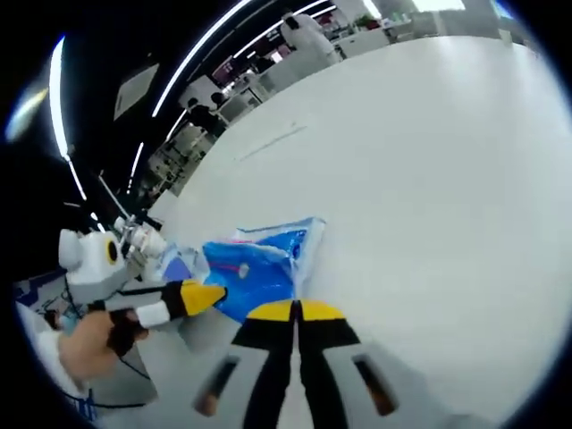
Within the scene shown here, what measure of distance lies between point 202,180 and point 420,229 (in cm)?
66.2

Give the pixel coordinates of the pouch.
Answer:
(259,268)

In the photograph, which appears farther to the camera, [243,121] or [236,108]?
[236,108]

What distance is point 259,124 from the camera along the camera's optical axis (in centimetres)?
57.2

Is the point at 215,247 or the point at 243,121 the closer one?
the point at 215,247

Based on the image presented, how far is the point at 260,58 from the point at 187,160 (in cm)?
389.0

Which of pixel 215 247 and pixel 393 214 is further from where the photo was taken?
pixel 215 247

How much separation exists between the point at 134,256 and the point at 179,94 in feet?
16.816

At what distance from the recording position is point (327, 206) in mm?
182

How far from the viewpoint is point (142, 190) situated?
4483 millimetres

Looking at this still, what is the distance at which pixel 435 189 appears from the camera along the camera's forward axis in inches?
4.64

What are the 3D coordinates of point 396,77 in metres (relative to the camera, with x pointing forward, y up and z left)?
(0.255, 0.281, -0.206)

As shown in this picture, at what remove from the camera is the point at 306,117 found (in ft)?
1.172

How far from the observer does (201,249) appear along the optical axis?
0.980 feet

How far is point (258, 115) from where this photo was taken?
2.278 ft

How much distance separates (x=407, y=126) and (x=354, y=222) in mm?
140

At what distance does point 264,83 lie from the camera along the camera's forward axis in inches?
79.55

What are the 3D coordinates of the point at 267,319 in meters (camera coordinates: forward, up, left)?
(0.083, -0.051, 0.013)
